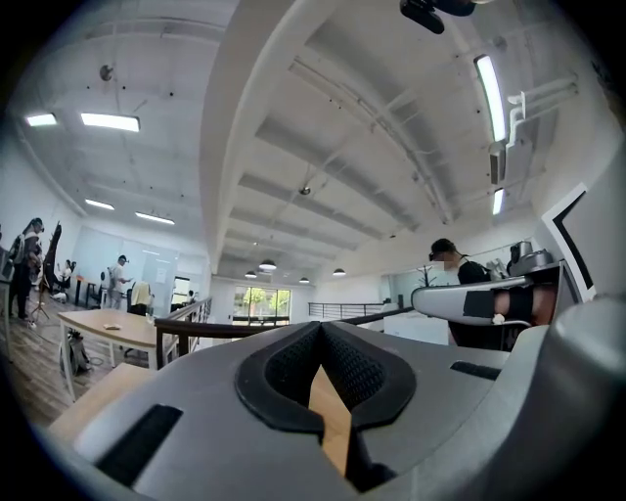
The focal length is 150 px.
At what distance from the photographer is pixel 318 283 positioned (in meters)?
7.07

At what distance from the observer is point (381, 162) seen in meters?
2.51

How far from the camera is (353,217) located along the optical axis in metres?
4.66

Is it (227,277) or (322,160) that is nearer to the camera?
(322,160)

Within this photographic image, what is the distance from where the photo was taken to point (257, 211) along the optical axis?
4.27m

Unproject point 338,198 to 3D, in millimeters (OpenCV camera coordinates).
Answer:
(592, -1362, 3768)

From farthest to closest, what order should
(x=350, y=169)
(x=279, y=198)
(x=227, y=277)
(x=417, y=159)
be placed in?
1. (x=227, y=277)
2. (x=279, y=198)
3. (x=350, y=169)
4. (x=417, y=159)

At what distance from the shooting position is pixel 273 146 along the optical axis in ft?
7.06

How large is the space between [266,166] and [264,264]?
267.1 cm

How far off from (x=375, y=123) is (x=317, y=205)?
8.780 ft

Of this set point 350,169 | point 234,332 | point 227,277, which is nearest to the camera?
point 234,332

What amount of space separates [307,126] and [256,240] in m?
4.37

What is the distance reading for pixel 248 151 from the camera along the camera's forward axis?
7.710ft

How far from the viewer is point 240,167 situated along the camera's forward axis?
8.477 feet

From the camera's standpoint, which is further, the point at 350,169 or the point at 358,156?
the point at 350,169

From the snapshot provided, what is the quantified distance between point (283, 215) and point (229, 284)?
154.83 inches

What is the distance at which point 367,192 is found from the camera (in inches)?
130.08

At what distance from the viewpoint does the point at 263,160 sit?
2.62m

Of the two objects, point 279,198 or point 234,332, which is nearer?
point 234,332

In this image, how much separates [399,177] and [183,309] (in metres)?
4.17

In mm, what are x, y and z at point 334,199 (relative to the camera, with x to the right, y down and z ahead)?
(465, -1341, 3796)

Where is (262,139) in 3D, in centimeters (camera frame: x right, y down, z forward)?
(-86.6, -177.3, 198.0)

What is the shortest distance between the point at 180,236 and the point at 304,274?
5550mm
